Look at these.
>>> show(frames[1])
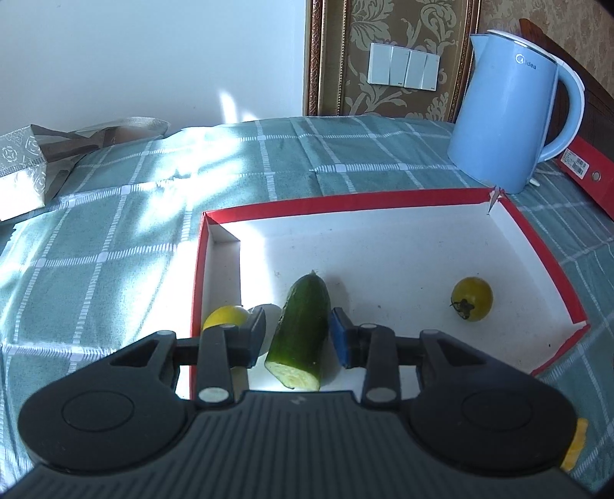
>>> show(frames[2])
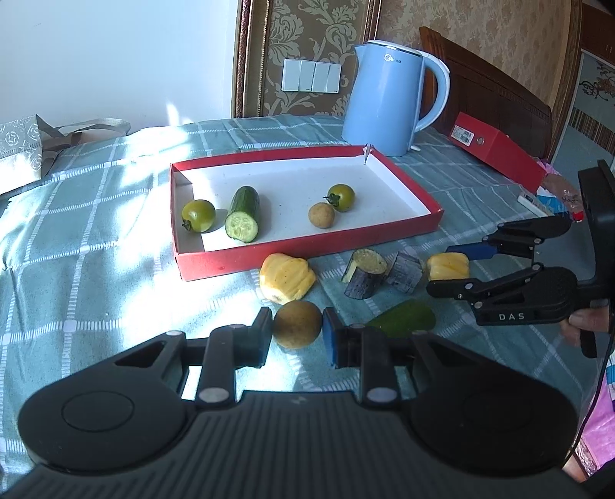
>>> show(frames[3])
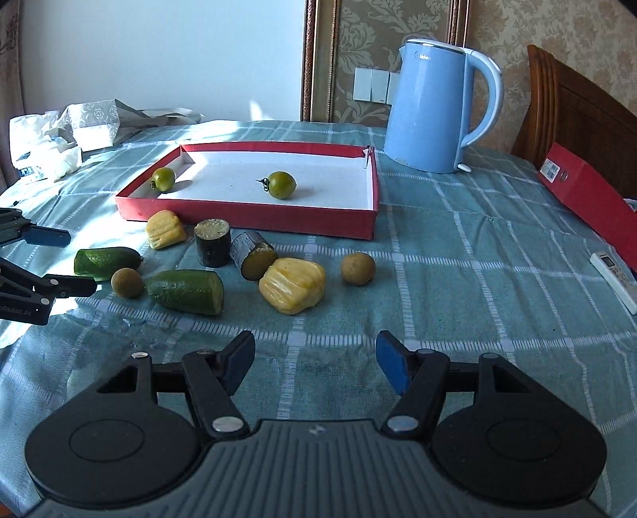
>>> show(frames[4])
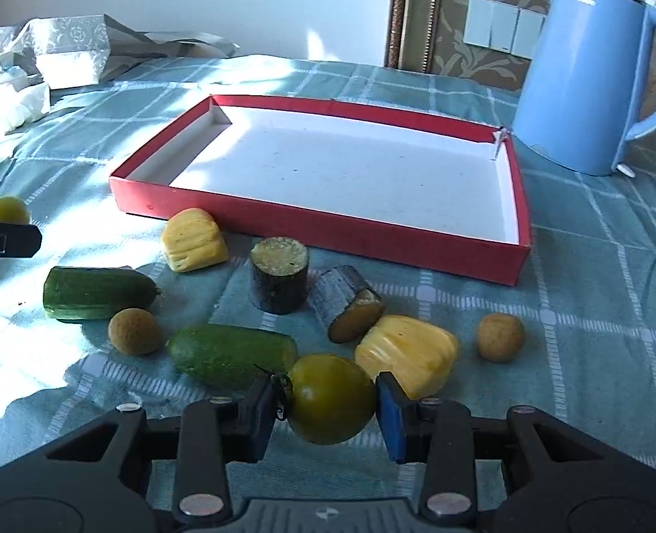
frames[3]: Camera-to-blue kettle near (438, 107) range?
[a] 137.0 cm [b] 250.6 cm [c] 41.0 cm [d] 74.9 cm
c
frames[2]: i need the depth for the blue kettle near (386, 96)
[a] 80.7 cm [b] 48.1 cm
b
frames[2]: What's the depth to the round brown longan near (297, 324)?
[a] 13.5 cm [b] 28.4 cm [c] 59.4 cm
a
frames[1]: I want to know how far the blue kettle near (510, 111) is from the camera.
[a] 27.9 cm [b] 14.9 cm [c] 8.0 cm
a
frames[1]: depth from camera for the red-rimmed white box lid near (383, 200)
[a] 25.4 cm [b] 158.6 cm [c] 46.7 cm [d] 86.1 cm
a
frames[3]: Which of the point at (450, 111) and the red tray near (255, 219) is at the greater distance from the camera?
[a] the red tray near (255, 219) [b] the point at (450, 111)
b
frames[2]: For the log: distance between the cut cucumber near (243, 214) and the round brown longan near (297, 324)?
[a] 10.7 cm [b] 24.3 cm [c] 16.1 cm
c
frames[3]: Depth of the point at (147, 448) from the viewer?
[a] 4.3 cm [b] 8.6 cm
a
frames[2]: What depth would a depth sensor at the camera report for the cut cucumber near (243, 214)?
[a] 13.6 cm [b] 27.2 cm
b
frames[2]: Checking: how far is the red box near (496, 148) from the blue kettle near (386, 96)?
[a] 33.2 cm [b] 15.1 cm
a
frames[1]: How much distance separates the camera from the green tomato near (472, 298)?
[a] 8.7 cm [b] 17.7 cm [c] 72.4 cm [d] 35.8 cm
b
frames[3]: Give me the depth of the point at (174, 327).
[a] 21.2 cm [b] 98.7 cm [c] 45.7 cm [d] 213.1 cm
a
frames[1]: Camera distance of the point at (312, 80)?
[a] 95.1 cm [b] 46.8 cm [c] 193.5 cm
b
